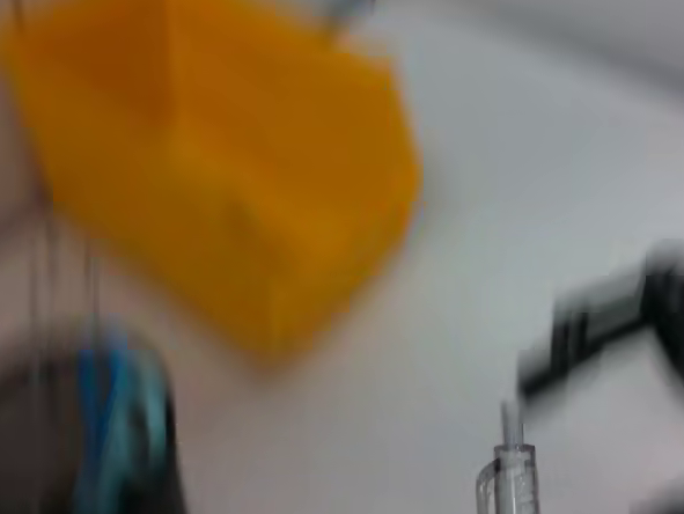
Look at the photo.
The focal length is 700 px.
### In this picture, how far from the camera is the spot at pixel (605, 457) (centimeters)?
29.7 cm from the camera.

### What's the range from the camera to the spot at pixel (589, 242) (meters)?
Close to 0.354 m.

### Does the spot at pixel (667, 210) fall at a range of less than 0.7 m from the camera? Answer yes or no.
yes

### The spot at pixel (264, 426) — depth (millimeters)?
Approximately 291 mm.

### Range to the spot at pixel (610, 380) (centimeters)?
About 31.6 cm from the camera.

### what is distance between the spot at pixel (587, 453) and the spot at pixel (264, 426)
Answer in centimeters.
About 13.5 cm.

